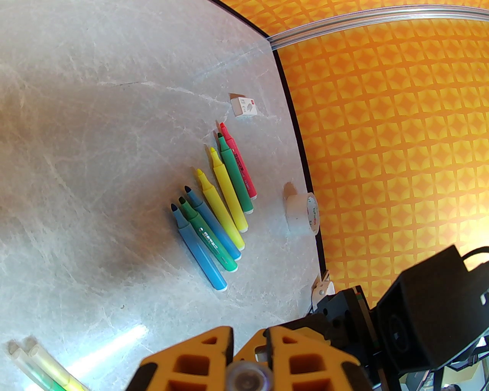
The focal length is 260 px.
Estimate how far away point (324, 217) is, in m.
0.74
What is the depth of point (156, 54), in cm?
25.7
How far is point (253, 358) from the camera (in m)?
0.13
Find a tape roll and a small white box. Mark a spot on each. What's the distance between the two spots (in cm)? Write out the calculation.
Tape roll: pixel (301, 209), depth ≈ 49.9 cm
Small white box: pixel (243, 106), depth ≈ 39.1 cm
Difference across the image ≈ 20.2 cm
Depth difference = 49.9 - 39.1 = 10.8 cm
Total distance = √(difference across the image² + depth difference²) = √(20.2² + 10.8²) = 22.9 cm
